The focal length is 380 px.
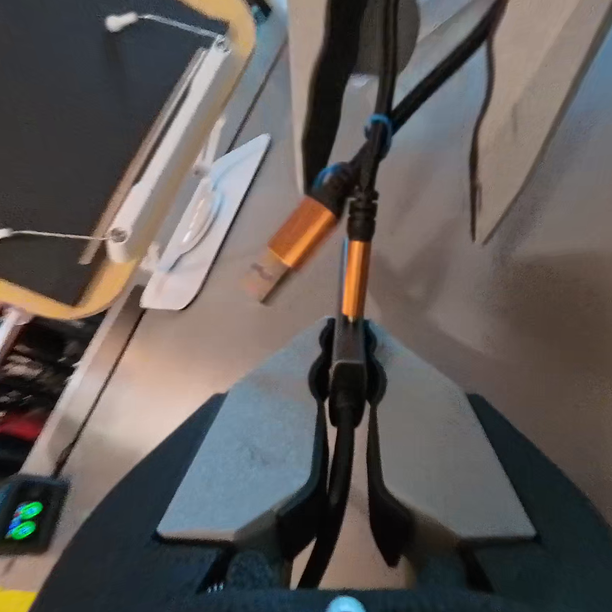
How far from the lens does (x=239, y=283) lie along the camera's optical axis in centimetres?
35.5

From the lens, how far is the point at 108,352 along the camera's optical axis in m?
0.551

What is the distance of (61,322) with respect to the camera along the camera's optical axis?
5.903 ft

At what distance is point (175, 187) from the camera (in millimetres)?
356

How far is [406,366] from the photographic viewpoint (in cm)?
10.0

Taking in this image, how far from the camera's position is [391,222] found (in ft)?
0.784

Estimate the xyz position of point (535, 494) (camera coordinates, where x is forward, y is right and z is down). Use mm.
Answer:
(62, 43, 35)

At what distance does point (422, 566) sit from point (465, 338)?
11.5cm

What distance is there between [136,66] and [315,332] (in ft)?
1.161

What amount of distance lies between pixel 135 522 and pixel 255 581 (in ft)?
0.082

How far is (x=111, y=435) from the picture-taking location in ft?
1.331

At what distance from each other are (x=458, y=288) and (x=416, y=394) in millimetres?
103

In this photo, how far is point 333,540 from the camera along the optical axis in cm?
7.8

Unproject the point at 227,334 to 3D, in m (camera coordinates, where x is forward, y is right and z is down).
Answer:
(0.326, -0.062, 0.027)

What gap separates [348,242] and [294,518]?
70 mm

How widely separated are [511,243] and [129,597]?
7.10 inches

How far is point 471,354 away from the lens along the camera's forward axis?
0.510ft

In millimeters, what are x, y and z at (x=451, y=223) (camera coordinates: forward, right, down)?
(201, 79, -42)
